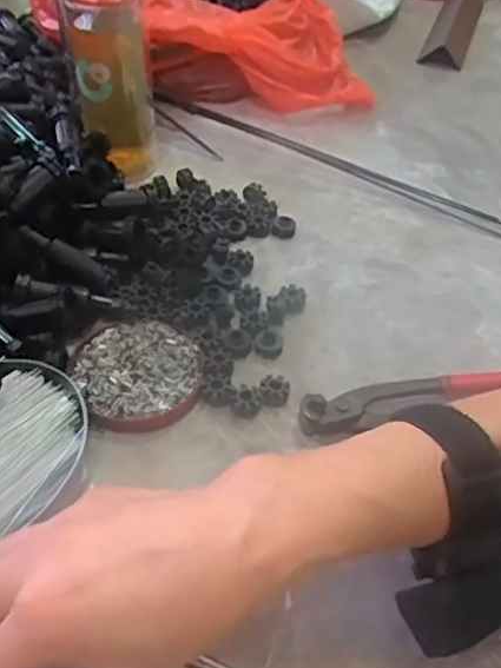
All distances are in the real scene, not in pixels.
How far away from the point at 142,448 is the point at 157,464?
0.02m

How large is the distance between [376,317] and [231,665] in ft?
0.84

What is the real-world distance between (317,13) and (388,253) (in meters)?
0.33

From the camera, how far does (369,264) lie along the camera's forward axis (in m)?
0.50

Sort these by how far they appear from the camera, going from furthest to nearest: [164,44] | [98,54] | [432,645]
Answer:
[164,44], [98,54], [432,645]

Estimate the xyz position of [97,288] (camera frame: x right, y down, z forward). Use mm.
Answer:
(-104, -31, 447)

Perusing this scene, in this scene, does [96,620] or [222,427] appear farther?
[222,427]

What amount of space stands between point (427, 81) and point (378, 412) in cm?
45.5

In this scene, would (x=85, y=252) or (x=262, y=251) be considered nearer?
(x=85, y=252)

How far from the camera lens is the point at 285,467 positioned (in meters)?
0.27

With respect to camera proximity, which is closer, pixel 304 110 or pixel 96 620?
pixel 96 620

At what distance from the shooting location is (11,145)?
0.44m

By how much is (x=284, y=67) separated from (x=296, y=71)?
0.055 ft

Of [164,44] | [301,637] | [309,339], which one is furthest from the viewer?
[164,44]

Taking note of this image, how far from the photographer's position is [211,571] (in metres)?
0.24

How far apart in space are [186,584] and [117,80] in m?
0.41

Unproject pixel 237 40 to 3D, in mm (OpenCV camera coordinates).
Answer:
(-12, -268, 610)

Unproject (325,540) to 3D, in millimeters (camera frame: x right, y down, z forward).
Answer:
(29, 79, 246)

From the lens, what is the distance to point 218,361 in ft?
1.35

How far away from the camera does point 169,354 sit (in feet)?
1.36

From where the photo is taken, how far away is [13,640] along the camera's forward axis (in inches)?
9.20

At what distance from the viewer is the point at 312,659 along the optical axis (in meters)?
0.30

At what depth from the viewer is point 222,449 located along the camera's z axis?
0.38 metres
